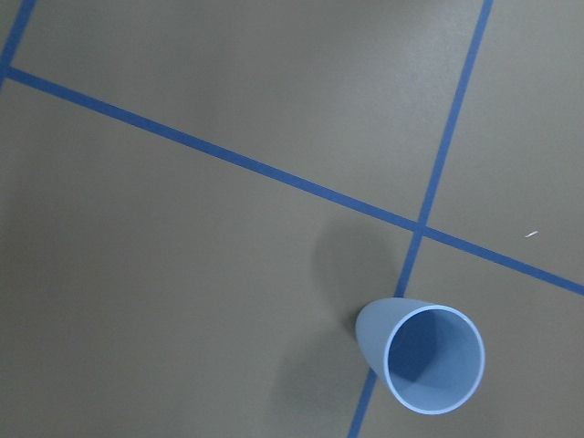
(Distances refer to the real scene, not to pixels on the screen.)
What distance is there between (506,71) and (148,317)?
0.432 m

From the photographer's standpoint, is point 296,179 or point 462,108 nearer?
point 296,179

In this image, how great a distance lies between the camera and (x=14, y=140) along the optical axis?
359mm

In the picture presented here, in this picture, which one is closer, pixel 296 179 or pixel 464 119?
pixel 296 179

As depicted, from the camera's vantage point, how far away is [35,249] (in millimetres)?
361

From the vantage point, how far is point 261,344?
39.4cm

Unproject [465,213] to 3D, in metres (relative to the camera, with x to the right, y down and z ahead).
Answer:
(0.177, -0.008, 0.433)

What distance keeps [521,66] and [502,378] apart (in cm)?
32.7

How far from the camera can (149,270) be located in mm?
377

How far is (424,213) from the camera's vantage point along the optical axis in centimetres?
42.5

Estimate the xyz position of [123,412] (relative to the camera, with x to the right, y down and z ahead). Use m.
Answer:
(-0.148, 0.168, 0.372)

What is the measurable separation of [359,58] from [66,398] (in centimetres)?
40.8

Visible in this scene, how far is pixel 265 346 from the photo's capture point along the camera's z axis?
0.395 metres

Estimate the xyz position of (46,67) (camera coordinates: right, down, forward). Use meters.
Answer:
(-0.212, -0.133, 0.363)

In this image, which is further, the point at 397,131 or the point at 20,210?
the point at 397,131

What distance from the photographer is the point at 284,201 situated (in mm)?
399

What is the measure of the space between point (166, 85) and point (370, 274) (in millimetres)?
259

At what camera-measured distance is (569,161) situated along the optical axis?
1.491 feet

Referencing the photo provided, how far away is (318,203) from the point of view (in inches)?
15.96

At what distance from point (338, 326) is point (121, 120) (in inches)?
10.75

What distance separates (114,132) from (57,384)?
223mm
